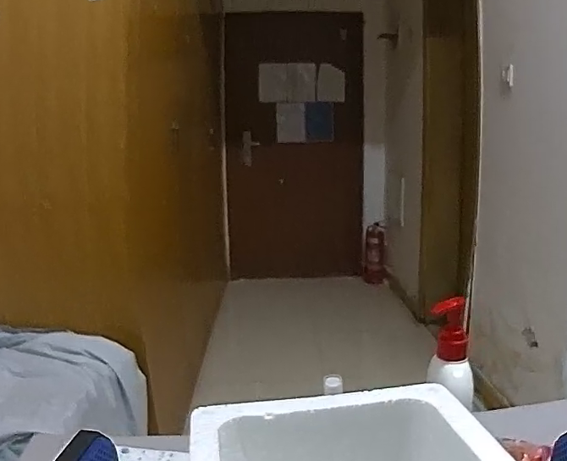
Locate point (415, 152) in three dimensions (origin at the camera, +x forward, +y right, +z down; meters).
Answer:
(3.052, 0.789, -0.480)

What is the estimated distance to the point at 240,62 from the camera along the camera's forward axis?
3.804 m

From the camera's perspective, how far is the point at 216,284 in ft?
10.605

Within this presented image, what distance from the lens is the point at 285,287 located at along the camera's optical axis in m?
3.801

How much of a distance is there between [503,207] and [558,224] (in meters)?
0.421

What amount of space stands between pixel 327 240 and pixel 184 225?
194.1cm

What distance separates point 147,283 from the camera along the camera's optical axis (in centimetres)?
159.7

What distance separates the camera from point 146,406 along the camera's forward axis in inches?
56.24

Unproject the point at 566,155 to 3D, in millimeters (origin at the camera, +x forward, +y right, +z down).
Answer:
(1410, 851, -245)

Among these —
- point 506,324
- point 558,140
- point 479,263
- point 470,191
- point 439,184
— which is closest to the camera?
point 558,140

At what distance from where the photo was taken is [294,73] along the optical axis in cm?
382.6

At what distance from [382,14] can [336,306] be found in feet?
7.318

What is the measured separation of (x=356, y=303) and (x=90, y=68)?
2503mm

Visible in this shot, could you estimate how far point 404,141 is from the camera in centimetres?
330.1

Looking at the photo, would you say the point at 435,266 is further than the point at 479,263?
Yes

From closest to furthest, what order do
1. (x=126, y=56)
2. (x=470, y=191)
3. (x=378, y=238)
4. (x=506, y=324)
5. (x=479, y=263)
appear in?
(x=126, y=56)
(x=506, y=324)
(x=479, y=263)
(x=470, y=191)
(x=378, y=238)

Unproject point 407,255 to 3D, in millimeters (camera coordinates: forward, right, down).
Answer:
(3314, 802, 158)

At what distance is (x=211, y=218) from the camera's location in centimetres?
320.0

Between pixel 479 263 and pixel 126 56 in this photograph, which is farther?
pixel 479 263

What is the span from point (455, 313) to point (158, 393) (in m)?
1.380

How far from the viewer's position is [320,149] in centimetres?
392.4

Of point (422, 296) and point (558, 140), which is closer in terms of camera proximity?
point (558, 140)

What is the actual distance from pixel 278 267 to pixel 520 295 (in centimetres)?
249.6
